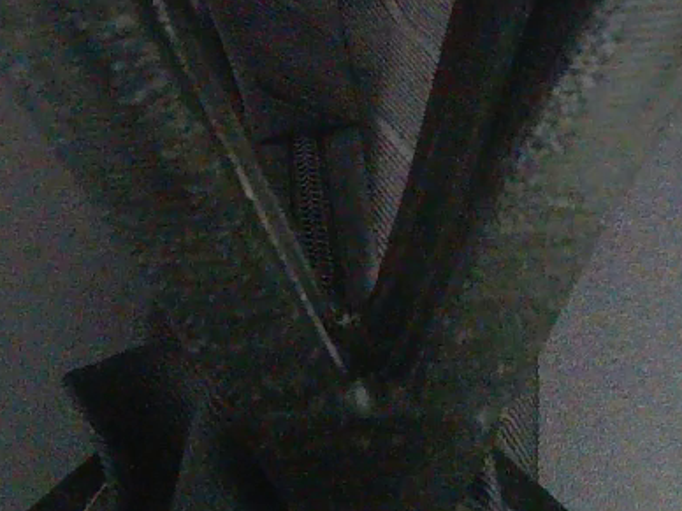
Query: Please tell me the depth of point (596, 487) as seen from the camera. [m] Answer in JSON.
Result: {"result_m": 0.102}
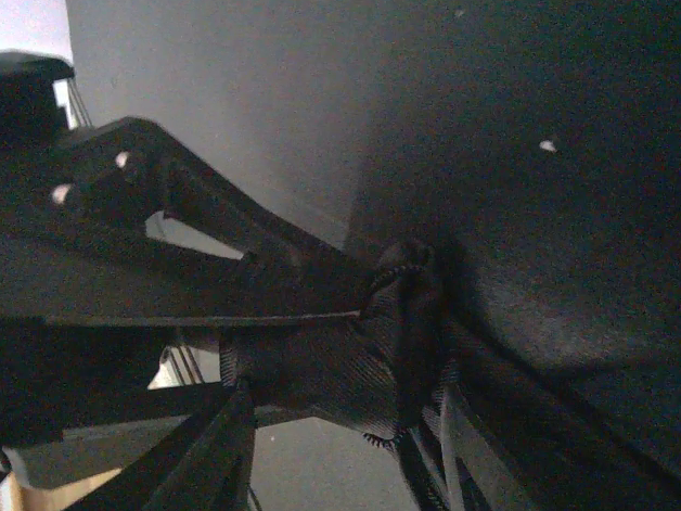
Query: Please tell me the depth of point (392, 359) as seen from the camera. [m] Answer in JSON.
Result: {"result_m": 0.086}
